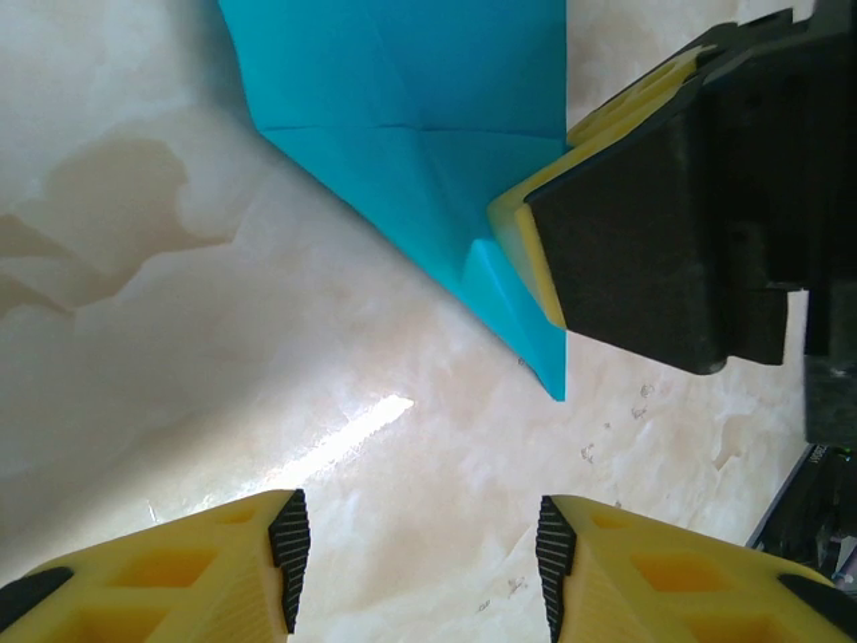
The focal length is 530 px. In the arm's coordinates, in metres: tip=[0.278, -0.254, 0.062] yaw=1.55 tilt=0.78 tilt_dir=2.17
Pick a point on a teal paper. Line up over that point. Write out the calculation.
Teal paper: pixel (418, 107)
Where the gripper would land: (300, 457)
Gap right in the picture ≈ 0.030 m
Gap up in the picture ≈ 0.092 m
Picture right, in the arm's axes = (cos(yaw), sin(yaw)) = (cos(1.55), sin(1.55)) = (0.021, 1.000)
Picture up, in the arm's axes = (-sin(yaw), cos(yaw)) = (-1.000, 0.021)
Move = gap right · picture right + gap up · picture up = 0.030 · (0.021, 1.000) + 0.092 · (-1.000, 0.021) = (-0.091, 0.032) m
New position = tip + move = (0.278, -0.254) + (-0.091, 0.032) = (0.187, -0.222) m
Length of the move = √((-0.091)² + 0.032²) = 0.096 m
Lined up already (within 0.02 m)? 0.096 ≥ 0.02, so no
